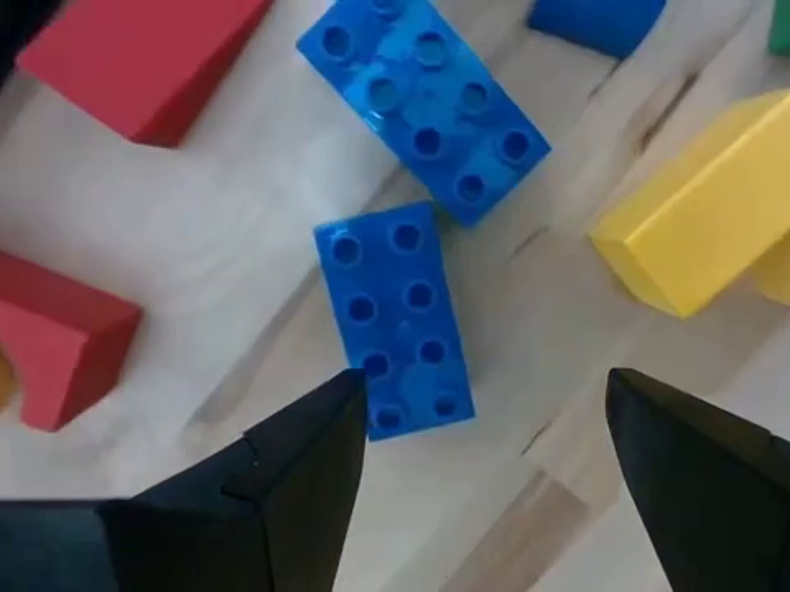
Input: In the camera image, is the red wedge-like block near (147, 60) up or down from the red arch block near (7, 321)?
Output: Up.
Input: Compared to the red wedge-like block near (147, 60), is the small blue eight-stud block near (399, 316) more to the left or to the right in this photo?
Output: Right.
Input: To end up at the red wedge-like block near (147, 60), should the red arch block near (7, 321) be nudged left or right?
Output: Right.
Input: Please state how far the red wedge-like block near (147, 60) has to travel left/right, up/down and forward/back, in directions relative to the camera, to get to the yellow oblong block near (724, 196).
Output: Right 0.15 metres, down 0.03 metres, forward 0.01 metres.
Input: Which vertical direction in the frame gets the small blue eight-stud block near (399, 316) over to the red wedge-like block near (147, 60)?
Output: Up.
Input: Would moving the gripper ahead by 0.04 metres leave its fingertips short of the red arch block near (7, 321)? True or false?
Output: False.
